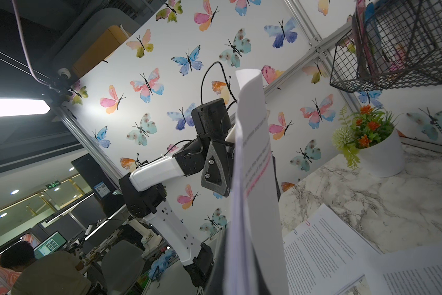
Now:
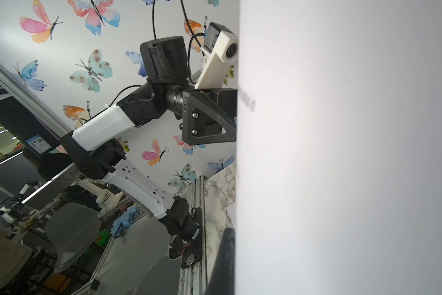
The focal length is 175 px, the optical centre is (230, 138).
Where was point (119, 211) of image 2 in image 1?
[159, 252]
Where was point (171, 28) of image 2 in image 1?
[198, 89]
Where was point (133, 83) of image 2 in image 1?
[172, 136]
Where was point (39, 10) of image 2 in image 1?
[112, 91]
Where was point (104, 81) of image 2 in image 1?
[150, 136]
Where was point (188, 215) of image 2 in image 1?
[212, 265]
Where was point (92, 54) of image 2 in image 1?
[143, 117]
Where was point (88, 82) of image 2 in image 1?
[138, 138]
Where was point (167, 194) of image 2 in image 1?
[196, 240]
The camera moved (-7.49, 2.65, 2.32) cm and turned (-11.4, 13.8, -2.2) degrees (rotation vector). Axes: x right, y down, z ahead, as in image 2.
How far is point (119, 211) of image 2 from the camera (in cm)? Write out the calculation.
Same point in image 1: (159, 252)
Lens distortion: small, but non-square pixels can throw off triangulation
Estimated depth ≈ 121.2 cm
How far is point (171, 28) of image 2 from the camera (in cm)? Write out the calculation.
Same point in image 1: (198, 89)
Lens distortion: small, but non-square pixels can throw off triangulation
Estimated depth ≈ 67.1 cm
